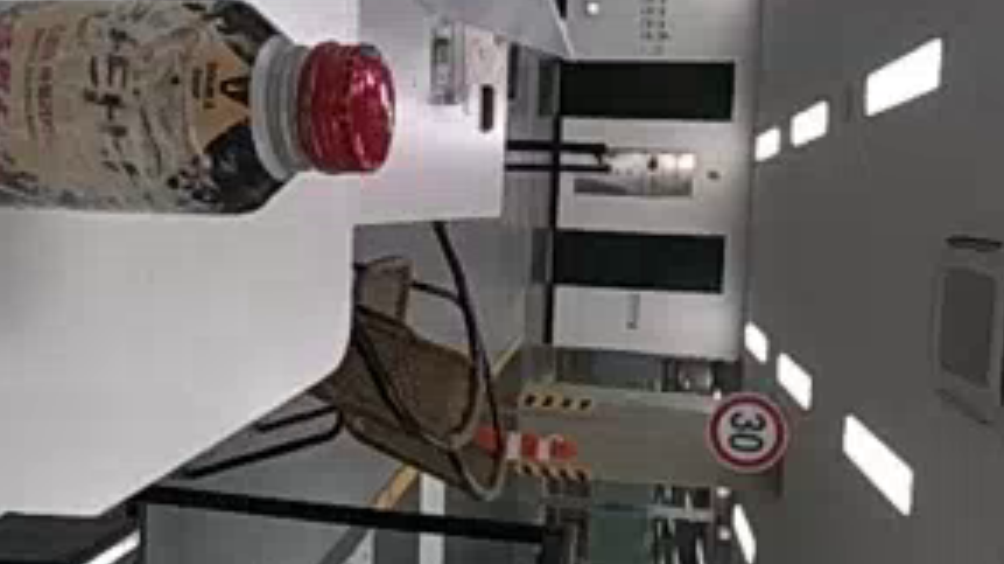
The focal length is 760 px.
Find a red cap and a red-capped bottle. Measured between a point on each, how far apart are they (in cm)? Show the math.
Red cap: pixel (344, 103), depth ≈ 20.7 cm
Red-capped bottle: pixel (127, 103), depth ≈ 20.1 cm
Offset in the image plane ≈ 5.7 cm
Depth offset = 20.7 − 20.1 = 0.6 cm
Distance = √(offset in the image plane² + depth offset²) = √(5.7² + 0.6²) = 5.7 cm
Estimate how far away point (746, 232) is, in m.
8.802
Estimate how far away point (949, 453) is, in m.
3.772
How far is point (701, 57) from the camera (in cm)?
852.2
